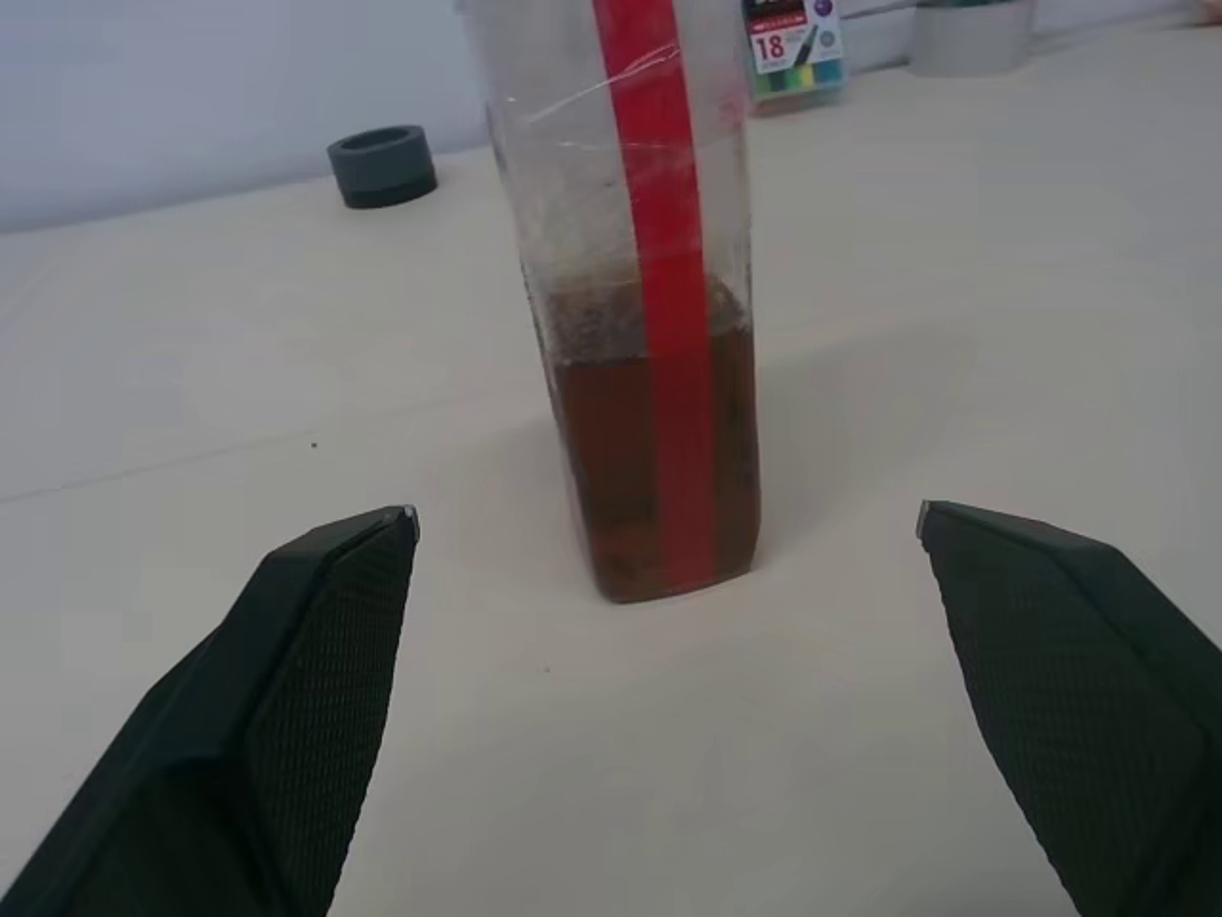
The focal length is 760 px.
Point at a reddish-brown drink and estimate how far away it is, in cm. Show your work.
Location: (644, 446)
Endpoints: (529, 306), (750, 255)
Apparent size = √((750 − 529)² + (306 − 255)²) = 227 px
Physical size ≈ 4.6 cm
Distance = focal length × physical size / apparent size = 760 × 4.6 / 227 = 15.4 cm
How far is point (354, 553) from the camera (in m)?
0.08
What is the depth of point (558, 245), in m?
0.15
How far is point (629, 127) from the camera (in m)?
0.14
